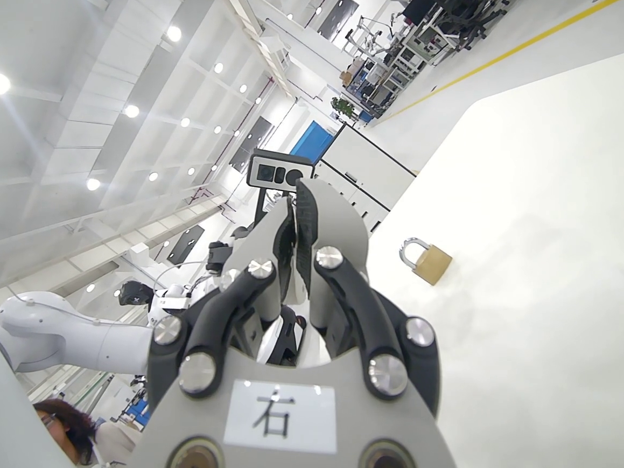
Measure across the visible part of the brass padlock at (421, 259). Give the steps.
Physical size: about 4.1 cm
Edges: (414, 271), (432, 245)
Size in pixels = sqrt((432 - 414)^2 + (271 - 245)^2) = 32 px
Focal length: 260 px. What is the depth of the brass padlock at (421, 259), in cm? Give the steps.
Depth = focal length * physical size / size in pixels = 260 * 4.1 / 32 = 33.3 cm
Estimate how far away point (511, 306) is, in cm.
21.0
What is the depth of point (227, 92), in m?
5.62
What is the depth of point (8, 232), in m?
3.40
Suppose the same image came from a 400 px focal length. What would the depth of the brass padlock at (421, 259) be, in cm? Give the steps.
Depth = focal length * physical size / size in pixels = 400 * 4.1 / 32 = 51.2 cm
